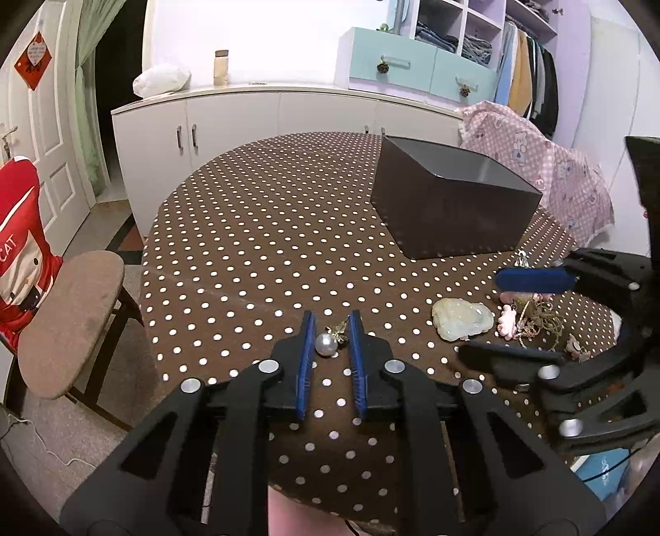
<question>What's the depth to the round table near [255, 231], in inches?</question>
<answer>7.3</answer>
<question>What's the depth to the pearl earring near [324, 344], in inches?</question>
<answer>4.6</answer>
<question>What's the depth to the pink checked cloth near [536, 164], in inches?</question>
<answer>24.3</answer>
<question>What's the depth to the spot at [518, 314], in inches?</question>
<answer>5.7</answer>
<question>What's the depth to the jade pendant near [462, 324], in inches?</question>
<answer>5.1</answer>
